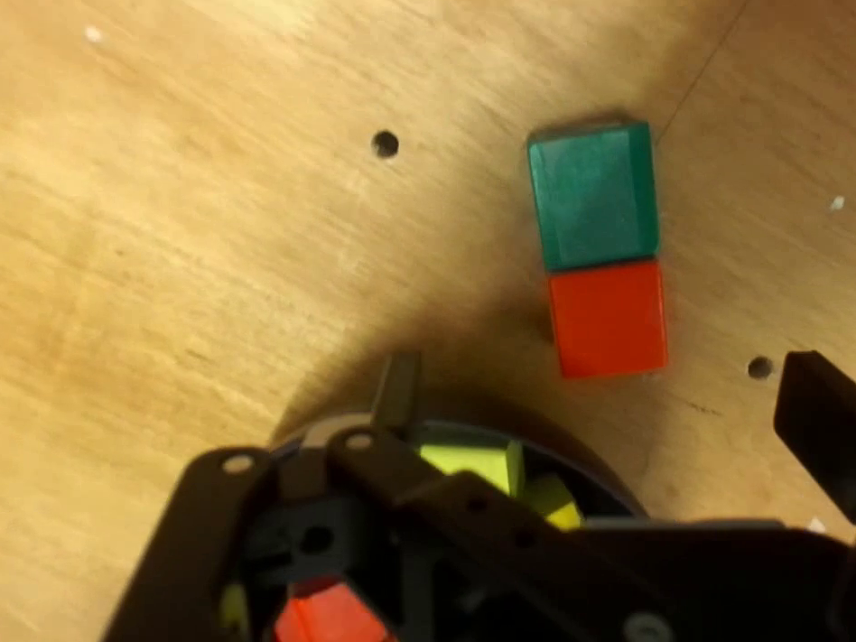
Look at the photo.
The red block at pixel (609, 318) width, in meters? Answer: about 0.036 meters
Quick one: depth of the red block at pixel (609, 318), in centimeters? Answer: about 21.6 centimeters
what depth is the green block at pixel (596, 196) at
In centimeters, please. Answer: about 20.3 centimeters
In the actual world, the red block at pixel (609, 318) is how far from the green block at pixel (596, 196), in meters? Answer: about 0.040 meters
